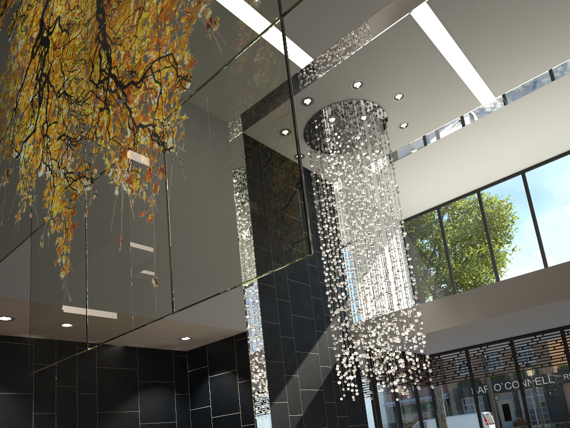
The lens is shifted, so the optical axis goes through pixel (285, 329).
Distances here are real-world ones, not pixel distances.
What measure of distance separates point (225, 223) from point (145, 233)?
0.34 meters

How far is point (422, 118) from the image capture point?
7.42 metres

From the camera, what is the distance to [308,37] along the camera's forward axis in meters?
5.68

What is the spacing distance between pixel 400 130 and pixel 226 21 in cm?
716

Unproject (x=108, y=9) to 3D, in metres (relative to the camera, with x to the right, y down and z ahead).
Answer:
(-0.61, -1.10, 1.66)

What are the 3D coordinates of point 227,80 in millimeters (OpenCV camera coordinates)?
(-139, -605, 1167)

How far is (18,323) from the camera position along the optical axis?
4.94 meters

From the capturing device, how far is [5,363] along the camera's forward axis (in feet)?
17.2

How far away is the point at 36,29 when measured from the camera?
6.98 ft

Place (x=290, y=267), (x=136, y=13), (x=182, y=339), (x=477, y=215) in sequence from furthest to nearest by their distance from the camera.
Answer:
(x=477, y=215) > (x=290, y=267) > (x=182, y=339) > (x=136, y=13)

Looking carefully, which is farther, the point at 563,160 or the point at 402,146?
the point at 563,160

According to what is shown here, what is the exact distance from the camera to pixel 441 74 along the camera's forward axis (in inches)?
257

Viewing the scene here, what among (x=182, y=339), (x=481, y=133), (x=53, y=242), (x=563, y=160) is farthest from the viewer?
(x=563, y=160)

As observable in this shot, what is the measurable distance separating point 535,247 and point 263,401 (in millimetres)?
6206

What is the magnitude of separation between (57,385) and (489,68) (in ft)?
22.7

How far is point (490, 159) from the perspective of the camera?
876 cm

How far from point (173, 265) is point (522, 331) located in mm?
8652

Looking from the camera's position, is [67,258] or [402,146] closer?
[67,258]

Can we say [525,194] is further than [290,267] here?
Yes

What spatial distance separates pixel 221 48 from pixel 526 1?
607 centimetres

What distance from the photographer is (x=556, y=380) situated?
853cm

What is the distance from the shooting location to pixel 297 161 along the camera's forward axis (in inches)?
38.8

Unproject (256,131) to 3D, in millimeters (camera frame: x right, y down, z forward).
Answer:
(-63, -443, 1078)
